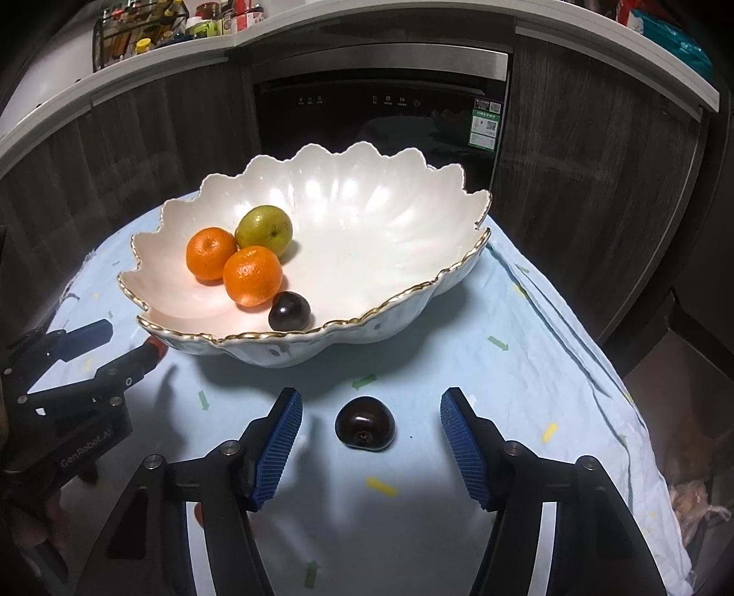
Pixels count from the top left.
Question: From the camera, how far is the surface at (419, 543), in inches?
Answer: I'd say 3.8 inches.

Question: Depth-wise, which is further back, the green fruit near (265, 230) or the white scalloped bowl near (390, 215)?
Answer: The white scalloped bowl, I'd say.

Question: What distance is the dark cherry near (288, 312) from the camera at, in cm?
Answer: I'd say 16.2 centimeters.

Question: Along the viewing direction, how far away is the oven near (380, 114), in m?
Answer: About 0.407 meters.

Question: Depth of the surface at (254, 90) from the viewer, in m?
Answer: 0.480 meters or so.

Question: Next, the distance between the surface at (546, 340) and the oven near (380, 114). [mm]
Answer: Looks like 461 millimeters.

